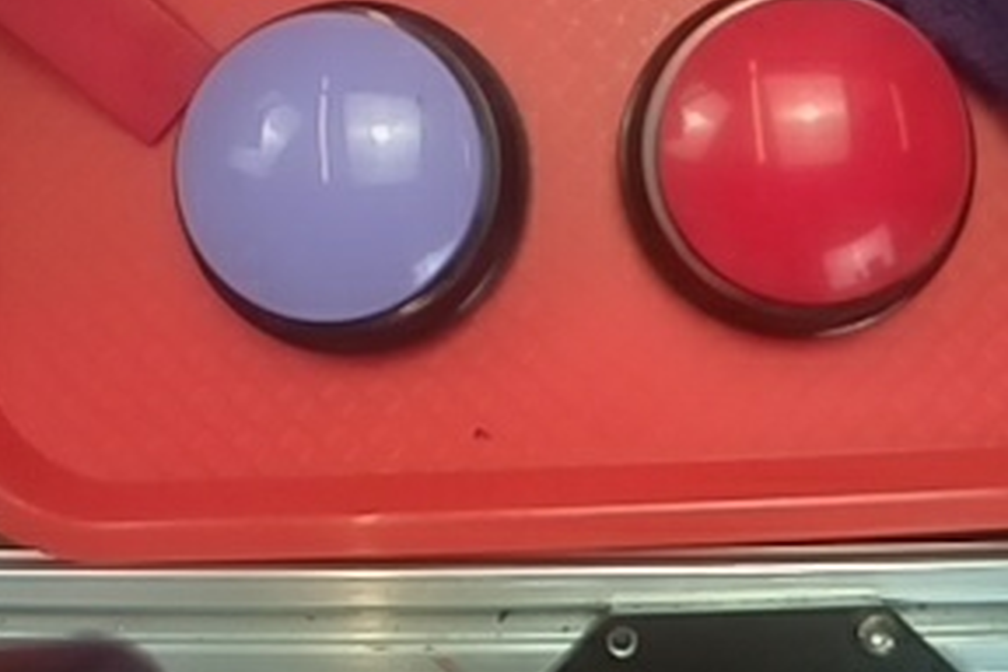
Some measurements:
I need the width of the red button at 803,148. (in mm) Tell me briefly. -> Measured across, the red button at 803,148 comes to 83 mm.
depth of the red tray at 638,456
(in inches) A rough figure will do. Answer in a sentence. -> The camera sees the red tray at 638,456 at a depth of 11 in.
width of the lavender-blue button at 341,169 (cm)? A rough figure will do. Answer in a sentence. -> The span of the lavender-blue button at 341,169 from edge to edge is 7 cm.
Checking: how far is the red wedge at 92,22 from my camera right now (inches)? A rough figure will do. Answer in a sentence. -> Along the camera's viewing axis, the red wedge at 92,22 is 11 in out.
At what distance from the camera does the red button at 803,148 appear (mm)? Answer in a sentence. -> Measured from the camera, the red button at 803,148 is 265 mm away.
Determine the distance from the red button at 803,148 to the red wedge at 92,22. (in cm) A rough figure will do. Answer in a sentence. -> The vector from the red button at 803,148 to the red wedge at 92,22 has a length of 18 cm.
